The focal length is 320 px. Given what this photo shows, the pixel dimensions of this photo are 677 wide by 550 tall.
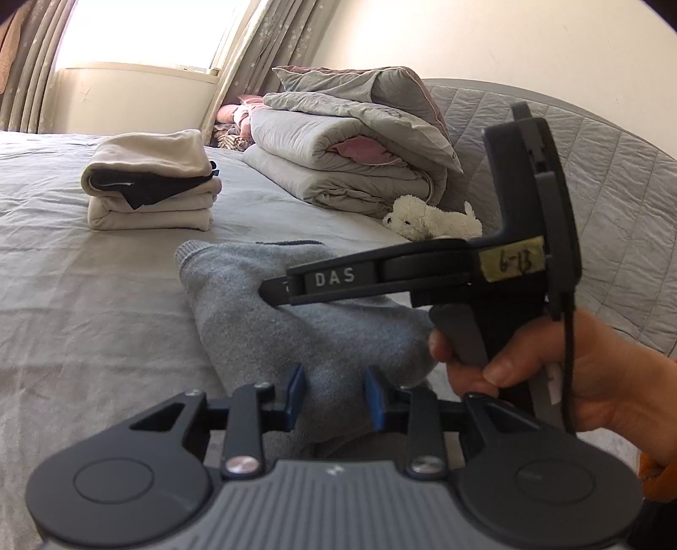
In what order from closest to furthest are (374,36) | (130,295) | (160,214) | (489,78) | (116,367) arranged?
(116,367)
(130,295)
(160,214)
(489,78)
(374,36)

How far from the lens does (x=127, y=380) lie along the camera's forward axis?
5.94 inches

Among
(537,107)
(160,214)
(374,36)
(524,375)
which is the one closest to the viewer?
(524,375)

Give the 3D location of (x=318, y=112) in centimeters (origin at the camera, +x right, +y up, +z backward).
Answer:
(-4.4, 54.9, -82.1)

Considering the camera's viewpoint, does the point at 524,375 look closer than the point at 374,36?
Yes

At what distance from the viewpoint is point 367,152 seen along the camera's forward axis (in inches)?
29.50

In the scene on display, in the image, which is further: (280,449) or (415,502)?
(280,449)

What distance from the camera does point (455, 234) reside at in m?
0.755

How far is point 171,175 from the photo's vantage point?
335mm

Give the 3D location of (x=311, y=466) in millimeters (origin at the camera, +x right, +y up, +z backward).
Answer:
(-5, -36, -61)

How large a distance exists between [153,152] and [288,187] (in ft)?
1.551

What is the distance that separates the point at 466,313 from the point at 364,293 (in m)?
0.052

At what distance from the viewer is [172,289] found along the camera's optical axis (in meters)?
0.251

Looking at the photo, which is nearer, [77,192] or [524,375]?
[524,375]

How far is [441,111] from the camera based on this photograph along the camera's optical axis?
107.1 cm

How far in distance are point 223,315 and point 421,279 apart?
0.358 ft

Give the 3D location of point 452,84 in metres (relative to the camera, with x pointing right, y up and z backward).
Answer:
(0.506, 0.907, -1.048)

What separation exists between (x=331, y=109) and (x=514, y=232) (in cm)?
84.4

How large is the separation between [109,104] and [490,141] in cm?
252.7

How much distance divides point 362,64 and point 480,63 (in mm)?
891

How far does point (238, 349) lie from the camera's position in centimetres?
15.8

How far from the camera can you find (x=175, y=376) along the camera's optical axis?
17.0 centimetres

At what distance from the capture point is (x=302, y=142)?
0.739 m
